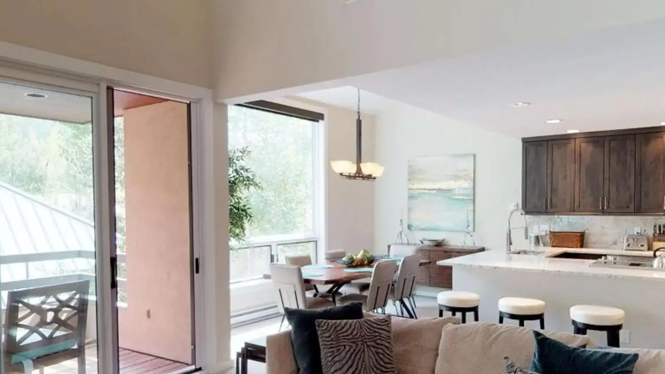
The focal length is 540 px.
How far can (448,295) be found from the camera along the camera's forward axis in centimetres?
456

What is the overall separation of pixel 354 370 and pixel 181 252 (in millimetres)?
2508

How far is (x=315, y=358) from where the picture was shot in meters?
2.99

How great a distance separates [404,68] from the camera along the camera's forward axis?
11.8 feet

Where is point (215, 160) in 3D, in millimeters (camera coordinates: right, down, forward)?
(-1014, -217, 4760)

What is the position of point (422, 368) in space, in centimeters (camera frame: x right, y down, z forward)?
(51, 103, 295)

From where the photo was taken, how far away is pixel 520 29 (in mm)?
3072

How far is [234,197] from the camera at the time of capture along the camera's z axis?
652cm

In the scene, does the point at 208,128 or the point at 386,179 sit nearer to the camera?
the point at 208,128

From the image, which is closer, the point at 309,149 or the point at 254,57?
the point at 254,57

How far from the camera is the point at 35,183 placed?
3.73m

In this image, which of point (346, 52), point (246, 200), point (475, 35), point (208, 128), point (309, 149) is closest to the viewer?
point (475, 35)

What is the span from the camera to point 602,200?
6.72 meters

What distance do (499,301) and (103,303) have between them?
10.4 feet

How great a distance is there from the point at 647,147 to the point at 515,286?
3.05 m

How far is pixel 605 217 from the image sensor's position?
22.8ft

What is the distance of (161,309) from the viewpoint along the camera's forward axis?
503 cm

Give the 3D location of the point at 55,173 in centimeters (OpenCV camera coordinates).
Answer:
(-195, -8, 384)

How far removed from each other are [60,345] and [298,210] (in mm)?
4389

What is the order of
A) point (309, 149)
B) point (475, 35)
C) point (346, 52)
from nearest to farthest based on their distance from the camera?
1. point (475, 35)
2. point (346, 52)
3. point (309, 149)

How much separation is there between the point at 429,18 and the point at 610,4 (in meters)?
1.05

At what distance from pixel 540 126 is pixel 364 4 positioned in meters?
3.47

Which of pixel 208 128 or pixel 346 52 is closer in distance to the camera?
pixel 346 52
